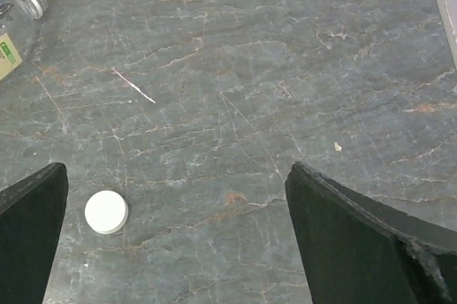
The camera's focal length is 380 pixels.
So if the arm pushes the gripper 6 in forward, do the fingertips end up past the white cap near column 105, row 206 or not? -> Yep.
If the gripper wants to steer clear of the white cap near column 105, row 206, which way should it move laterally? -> Right.
